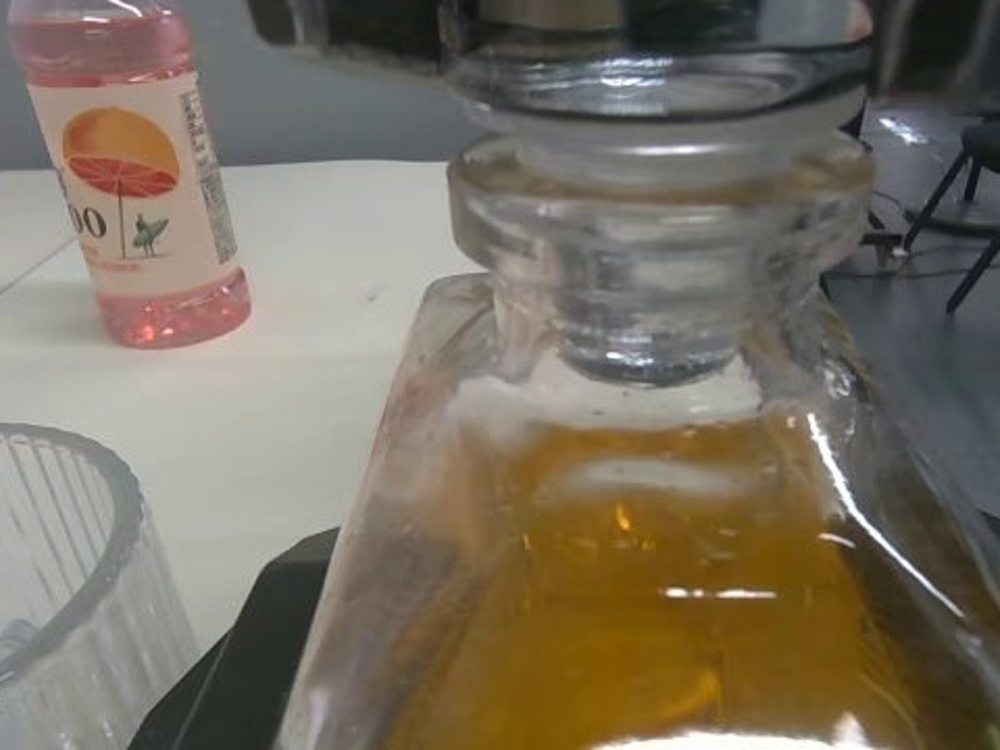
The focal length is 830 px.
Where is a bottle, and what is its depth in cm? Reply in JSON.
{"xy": [101, 42], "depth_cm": 29.2}
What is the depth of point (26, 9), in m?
0.29
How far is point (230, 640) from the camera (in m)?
0.06
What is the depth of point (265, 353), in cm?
34.3
